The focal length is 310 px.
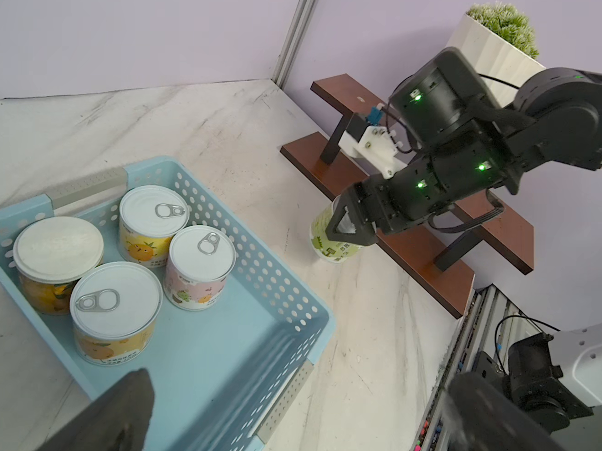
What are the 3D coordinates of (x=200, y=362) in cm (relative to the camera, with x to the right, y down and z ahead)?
(-11.2, 14.3, 35.2)

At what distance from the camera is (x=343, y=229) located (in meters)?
0.404

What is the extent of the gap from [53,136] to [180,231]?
26.1cm

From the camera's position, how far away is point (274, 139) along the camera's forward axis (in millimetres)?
688

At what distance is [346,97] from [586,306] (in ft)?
2.034

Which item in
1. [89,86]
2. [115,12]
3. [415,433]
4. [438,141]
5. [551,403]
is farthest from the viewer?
[89,86]

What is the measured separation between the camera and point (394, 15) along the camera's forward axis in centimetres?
64.3

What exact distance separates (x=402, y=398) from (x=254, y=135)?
52.6cm

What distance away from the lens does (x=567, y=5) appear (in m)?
0.491

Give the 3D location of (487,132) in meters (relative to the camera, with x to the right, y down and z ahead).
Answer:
(0.171, -0.080, 0.278)

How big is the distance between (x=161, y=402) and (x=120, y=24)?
20.25 inches

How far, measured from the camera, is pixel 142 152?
499 mm

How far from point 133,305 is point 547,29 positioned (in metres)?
0.732

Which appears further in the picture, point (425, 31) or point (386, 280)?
point (425, 31)

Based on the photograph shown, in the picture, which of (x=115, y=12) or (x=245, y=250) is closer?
(x=245, y=250)

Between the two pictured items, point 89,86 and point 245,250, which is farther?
point 89,86

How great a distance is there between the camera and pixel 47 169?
0.411 meters

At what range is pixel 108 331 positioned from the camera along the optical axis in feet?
0.910

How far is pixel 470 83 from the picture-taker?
0.861 ft

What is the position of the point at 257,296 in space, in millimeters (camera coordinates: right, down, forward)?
(-59, 88, 421)

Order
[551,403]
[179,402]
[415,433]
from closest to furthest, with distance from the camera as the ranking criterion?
1. [179,402]
2. [551,403]
3. [415,433]

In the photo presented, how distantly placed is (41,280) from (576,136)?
1.479 feet

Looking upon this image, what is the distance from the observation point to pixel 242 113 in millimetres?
694
